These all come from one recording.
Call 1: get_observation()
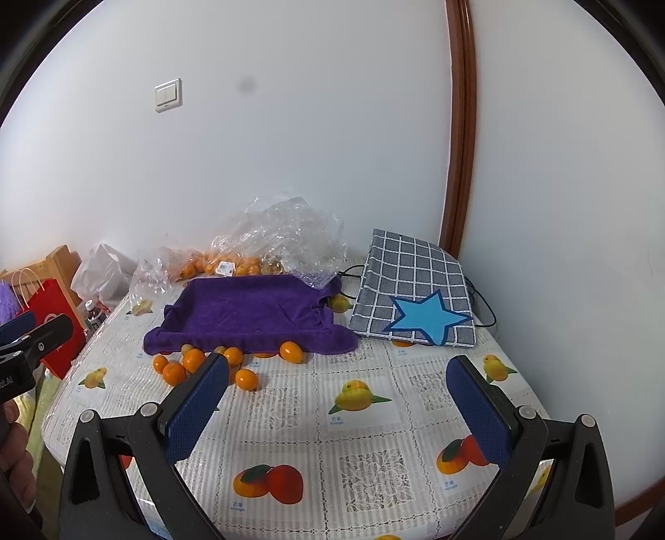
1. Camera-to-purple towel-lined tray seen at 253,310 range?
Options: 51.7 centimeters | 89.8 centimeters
51.7 centimeters
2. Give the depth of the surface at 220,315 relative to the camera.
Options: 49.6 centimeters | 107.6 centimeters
49.6 centimeters
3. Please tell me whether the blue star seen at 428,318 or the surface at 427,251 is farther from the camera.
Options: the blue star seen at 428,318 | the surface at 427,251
the surface at 427,251
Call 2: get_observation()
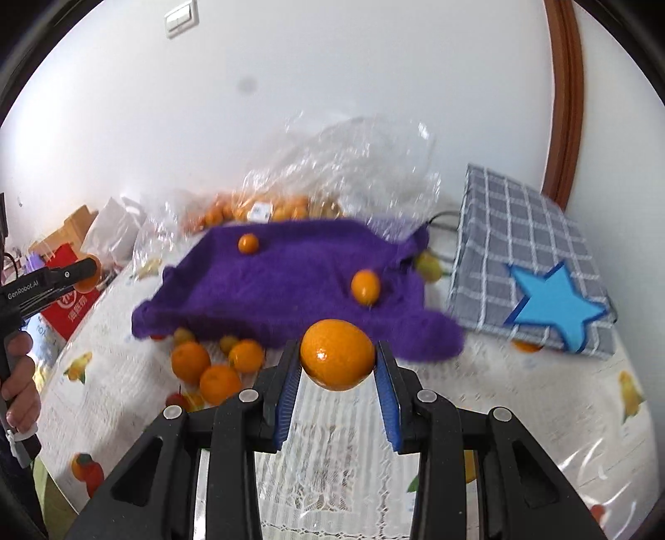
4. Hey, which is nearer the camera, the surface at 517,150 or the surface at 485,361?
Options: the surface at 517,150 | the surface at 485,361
the surface at 485,361
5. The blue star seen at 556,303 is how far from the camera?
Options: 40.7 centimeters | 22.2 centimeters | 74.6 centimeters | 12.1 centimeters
22.2 centimeters
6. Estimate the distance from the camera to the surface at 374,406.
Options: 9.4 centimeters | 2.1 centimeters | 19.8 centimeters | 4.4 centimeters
19.8 centimeters
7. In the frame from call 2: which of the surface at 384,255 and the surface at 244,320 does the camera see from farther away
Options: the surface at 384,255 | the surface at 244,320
the surface at 384,255
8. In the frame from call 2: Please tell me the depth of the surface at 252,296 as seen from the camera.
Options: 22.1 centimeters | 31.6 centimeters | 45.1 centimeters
31.6 centimeters
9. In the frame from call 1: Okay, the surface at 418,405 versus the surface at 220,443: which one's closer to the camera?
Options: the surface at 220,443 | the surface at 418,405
the surface at 220,443
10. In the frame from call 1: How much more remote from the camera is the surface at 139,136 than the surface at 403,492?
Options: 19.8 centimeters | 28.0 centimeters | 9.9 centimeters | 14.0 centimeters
28.0 centimeters
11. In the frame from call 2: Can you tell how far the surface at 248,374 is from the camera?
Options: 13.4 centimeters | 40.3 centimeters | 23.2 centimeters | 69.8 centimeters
23.2 centimeters
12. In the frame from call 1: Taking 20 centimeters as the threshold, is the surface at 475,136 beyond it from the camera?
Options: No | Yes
Yes
